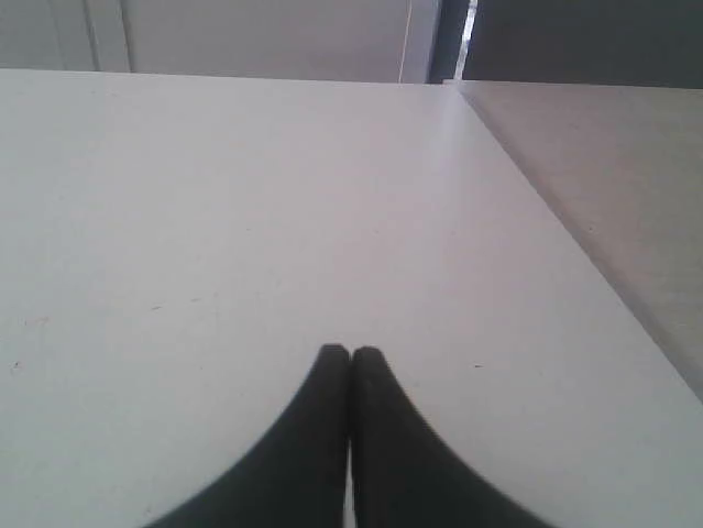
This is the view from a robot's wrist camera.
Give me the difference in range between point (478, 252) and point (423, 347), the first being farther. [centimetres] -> 8.1 centimetres
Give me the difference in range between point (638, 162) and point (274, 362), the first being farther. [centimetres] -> 24.3 centimetres
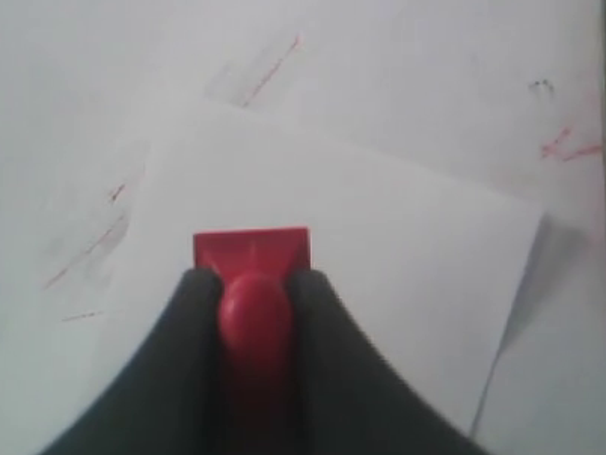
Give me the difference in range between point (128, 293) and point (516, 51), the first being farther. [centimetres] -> 3.6 centimetres
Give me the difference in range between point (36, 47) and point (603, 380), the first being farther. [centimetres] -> 5.2 centimetres
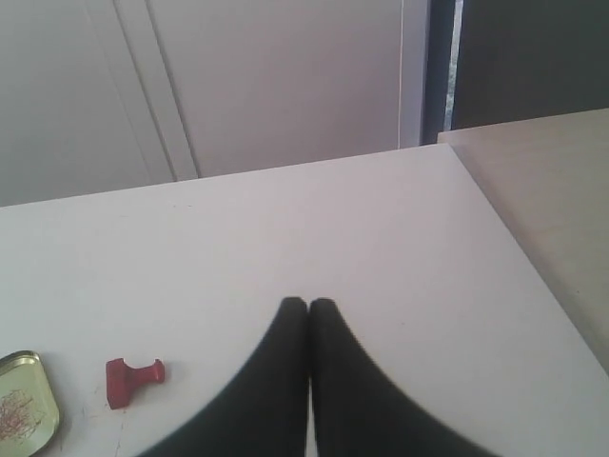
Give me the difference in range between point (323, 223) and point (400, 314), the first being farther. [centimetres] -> 13.4 centimetres
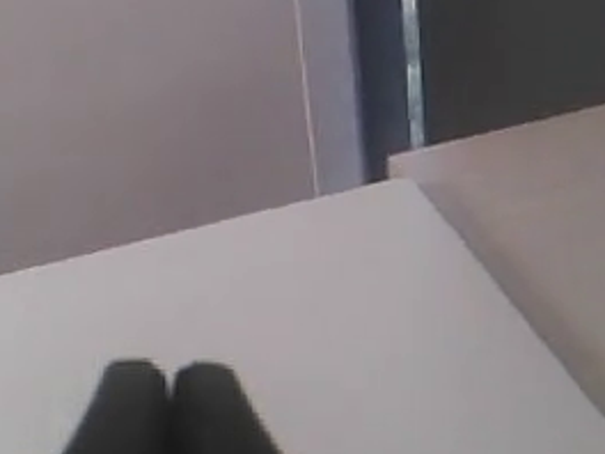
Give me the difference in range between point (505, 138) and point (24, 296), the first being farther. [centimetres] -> 12.6 centimetres
